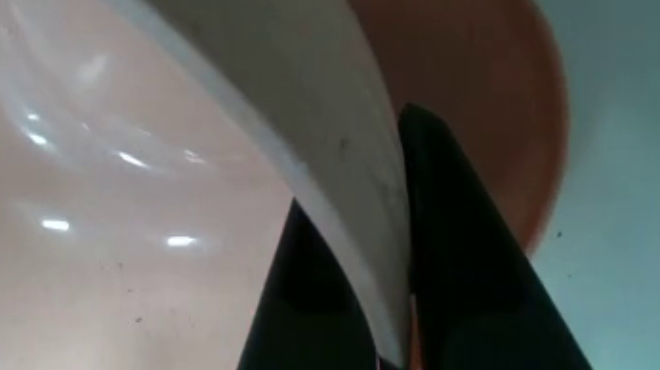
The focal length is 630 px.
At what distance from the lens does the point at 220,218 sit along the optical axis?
15.3 cm

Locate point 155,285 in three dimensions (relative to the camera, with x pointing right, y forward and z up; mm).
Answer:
(-45, 162, -26)

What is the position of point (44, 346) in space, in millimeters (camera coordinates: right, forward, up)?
(-73, 162, -41)

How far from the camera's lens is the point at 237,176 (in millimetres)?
149

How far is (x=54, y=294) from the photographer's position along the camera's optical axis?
0.537 ft

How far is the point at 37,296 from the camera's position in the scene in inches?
6.43

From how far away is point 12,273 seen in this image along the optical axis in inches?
6.41

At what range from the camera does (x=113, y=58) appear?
0.141 m

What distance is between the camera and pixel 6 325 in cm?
16.2

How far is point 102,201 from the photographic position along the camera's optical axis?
0.160 m

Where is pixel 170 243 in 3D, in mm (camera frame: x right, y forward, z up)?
(-40, 159, -15)

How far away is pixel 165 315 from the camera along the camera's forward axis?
16.1 cm
